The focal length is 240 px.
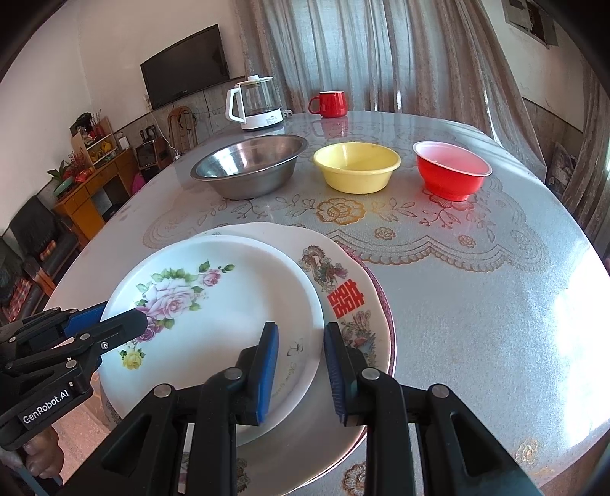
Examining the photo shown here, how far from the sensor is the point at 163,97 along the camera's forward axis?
1.592 metres

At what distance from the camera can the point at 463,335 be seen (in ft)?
0.452

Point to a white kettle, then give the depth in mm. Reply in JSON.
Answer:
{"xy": [255, 102], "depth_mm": 561}

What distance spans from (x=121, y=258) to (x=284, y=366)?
0.301m

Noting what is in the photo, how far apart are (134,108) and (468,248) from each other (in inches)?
121.45

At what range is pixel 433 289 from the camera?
0.171 meters

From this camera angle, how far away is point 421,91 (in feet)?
3.871

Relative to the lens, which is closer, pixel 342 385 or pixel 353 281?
pixel 342 385

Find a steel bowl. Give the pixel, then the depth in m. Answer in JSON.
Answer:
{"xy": [248, 163], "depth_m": 0.354}

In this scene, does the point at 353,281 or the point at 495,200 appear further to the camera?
the point at 495,200

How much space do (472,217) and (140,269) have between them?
1.141ft

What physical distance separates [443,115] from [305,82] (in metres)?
1.070

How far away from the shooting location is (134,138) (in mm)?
1978

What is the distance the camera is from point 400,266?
0.192 meters

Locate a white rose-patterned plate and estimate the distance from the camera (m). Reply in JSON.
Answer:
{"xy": [214, 312], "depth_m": 0.159}

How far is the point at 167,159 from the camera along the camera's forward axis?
2.057 metres

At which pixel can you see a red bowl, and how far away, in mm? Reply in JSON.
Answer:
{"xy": [451, 169], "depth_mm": 208}

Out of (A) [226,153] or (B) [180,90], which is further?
(B) [180,90]

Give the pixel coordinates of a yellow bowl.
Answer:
(356, 165)

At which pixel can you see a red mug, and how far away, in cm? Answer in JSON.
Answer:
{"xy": [329, 102], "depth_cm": 58.6}

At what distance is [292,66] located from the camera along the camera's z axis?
4.307ft

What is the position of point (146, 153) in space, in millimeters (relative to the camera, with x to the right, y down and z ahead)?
(-1715, -1261, 1981)

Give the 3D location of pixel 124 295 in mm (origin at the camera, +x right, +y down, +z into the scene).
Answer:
(-128, 21, 136)
